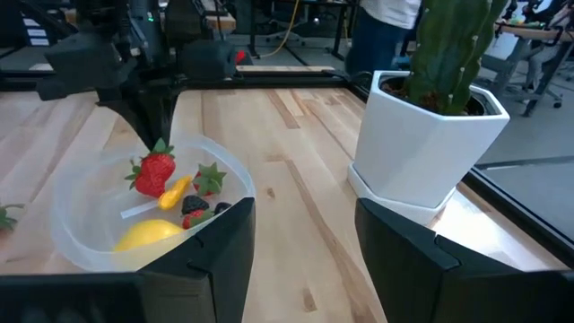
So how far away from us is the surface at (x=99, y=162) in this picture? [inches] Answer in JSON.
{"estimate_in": 12.2}
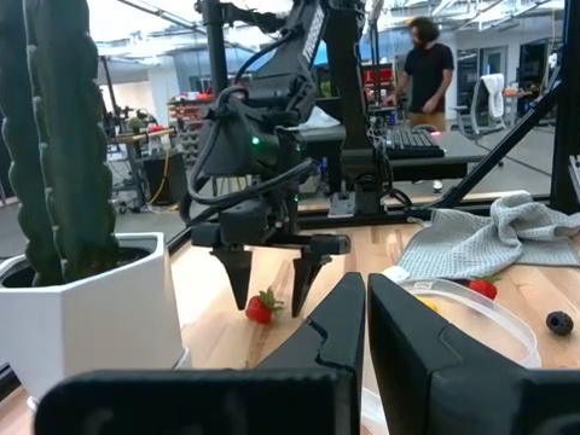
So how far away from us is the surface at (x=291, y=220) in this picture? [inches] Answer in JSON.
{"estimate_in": 17.7}
